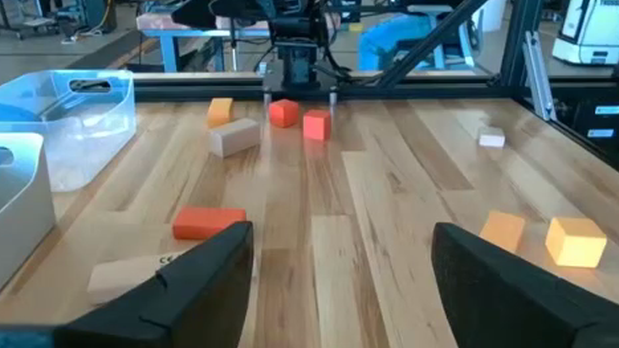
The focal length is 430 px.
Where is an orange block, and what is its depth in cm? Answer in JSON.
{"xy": [200, 222], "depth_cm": 36.8}
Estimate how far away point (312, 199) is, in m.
0.429
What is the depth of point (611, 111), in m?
0.730
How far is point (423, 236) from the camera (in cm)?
37.4
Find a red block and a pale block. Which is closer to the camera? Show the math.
Red block: pixel (284, 111), depth ≈ 58.6 cm
Pale block: pixel (236, 136), depth ≈ 51.7 cm
Comparison: 51.7 < 58.6
Closer to the camera: pale block
